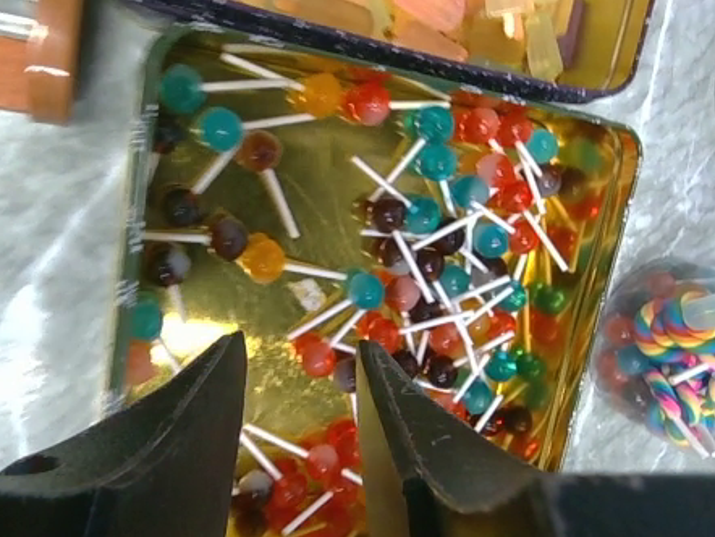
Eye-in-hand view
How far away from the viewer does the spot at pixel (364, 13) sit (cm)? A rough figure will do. 22
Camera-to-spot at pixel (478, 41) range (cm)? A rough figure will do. 24
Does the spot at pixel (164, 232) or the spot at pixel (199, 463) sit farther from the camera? spot at pixel (164, 232)
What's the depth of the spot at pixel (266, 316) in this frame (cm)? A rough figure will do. 24
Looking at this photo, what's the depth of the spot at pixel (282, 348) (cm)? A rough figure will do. 24
